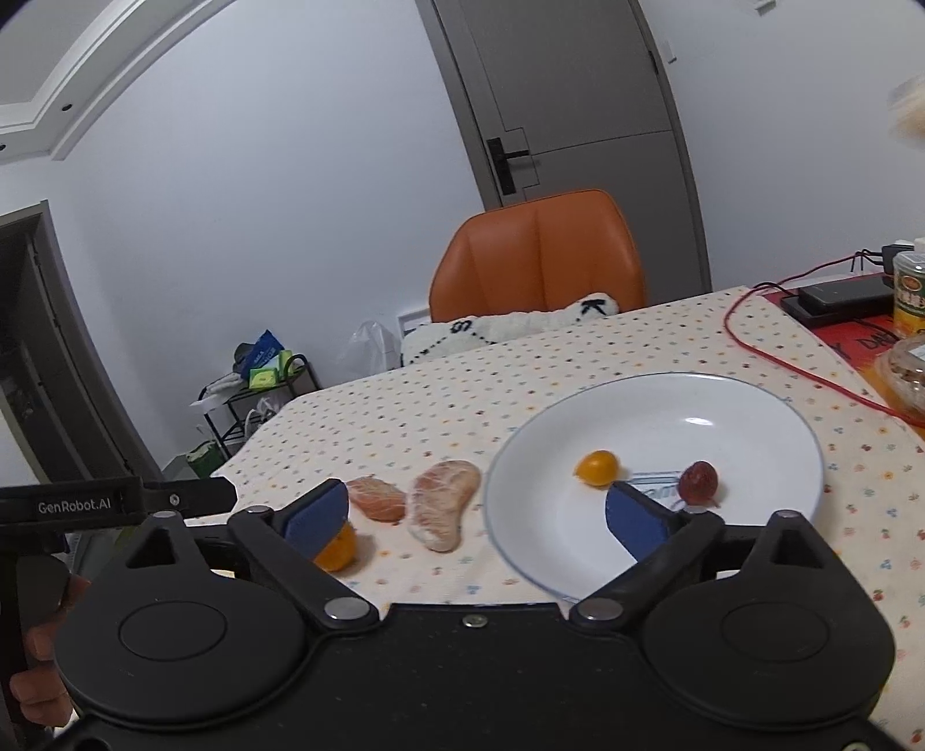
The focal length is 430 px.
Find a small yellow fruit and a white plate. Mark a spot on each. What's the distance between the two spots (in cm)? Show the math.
Small yellow fruit: at (596, 467), depth ≈ 27.0 cm
White plate: at (752, 416), depth ≈ 25.1 cm
Difference across the image ≈ 11.5 cm
Depth difference = 27.0 − 25.1 = 1.9 cm
Distance = √(difference across the image² + depth difference²) = √(11.5² + 1.9²) = 11.7 cm
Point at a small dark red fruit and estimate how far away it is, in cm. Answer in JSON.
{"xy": [699, 479], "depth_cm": 22.3}
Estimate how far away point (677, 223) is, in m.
1.587
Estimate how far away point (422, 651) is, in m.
0.049
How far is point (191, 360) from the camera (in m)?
2.037
